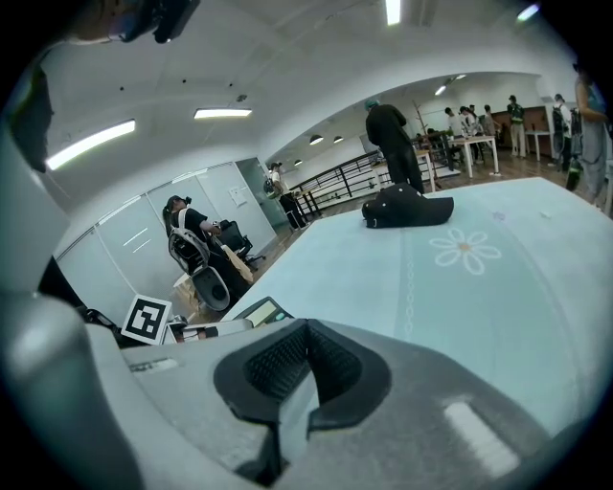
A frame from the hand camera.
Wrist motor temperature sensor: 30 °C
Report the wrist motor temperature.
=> 30 °C
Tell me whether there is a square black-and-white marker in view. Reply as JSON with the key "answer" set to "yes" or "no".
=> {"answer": "yes"}
closer one? the spot near column 408, row 208 / the point at column 392, row 141
Answer in a sentence.
=> The nearer one is the spot near column 408, row 208.
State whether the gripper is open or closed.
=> Slightly open
So how far away from us is the point at column 243, row 151 in this picture? Tell me briefly.
=> 3.50 m, roughly.
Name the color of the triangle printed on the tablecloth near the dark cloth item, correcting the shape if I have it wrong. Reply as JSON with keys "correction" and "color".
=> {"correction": "The printed shape is a flower, not a triangle", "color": "white"}
